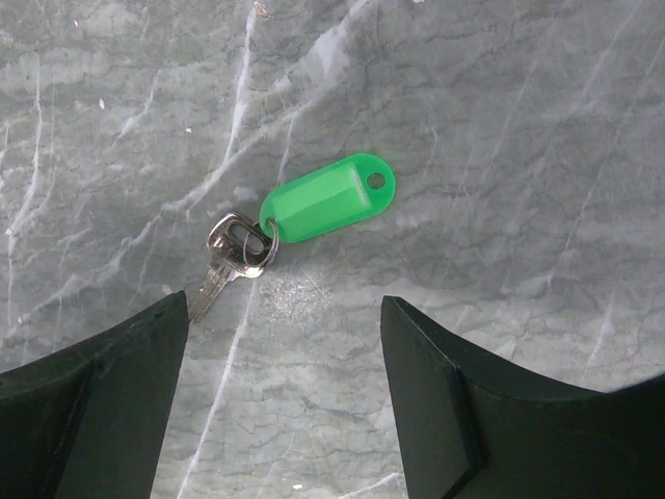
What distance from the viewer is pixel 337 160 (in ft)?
0.508

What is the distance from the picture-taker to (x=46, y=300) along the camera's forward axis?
0.191 meters

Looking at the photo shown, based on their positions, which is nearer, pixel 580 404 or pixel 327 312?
pixel 580 404

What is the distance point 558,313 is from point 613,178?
48 millimetres

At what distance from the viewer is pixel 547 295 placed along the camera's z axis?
16.1cm

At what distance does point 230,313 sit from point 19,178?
0.102 meters

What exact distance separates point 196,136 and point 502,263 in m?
0.116

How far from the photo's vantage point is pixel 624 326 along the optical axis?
0.529 ft

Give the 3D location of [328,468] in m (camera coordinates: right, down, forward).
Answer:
(-0.002, 0.097, 0.199)

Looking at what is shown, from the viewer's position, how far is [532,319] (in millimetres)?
164

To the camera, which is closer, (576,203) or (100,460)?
(100,460)

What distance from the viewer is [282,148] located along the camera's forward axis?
15.6cm

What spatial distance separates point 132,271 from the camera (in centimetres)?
18.0

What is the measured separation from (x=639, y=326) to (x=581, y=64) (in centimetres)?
9.0

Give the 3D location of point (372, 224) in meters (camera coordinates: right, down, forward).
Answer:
(0.014, -0.009, 0.161)

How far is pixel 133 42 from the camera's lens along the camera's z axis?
0.150 meters

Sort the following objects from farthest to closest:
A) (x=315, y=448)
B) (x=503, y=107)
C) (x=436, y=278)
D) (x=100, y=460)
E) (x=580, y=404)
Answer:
(x=315, y=448) → (x=436, y=278) → (x=503, y=107) → (x=100, y=460) → (x=580, y=404)

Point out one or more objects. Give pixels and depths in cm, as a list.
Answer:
- keys (233, 250): 17.0 cm
- green tag (326, 198): 15.6 cm
